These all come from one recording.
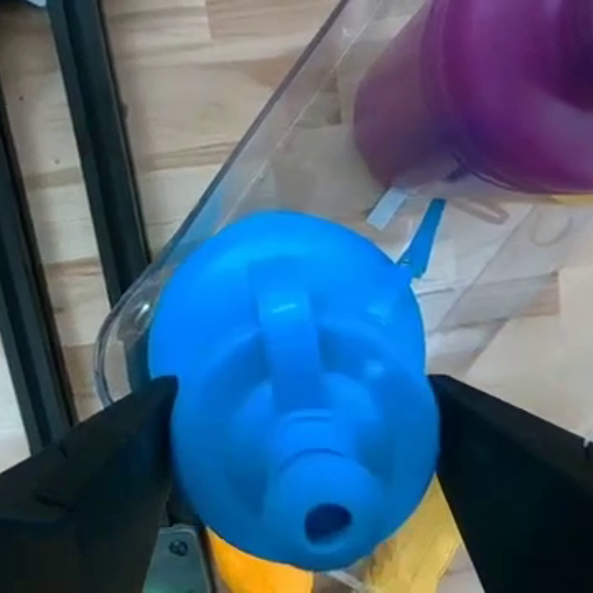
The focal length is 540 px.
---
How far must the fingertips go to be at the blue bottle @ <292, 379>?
3.3 cm
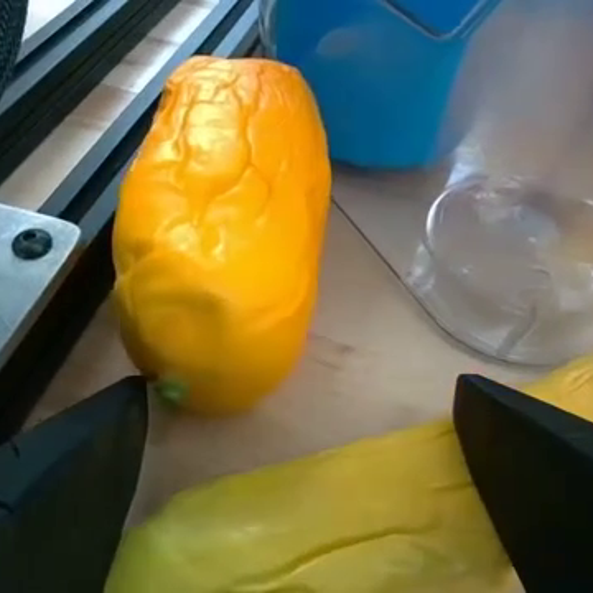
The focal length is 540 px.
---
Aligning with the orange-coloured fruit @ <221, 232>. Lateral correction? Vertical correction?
left 1.7 cm / up 3.3 cm
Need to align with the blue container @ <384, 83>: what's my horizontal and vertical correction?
right 2.8 cm / up 6.2 cm
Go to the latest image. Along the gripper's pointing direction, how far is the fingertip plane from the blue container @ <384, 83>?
7.6 cm
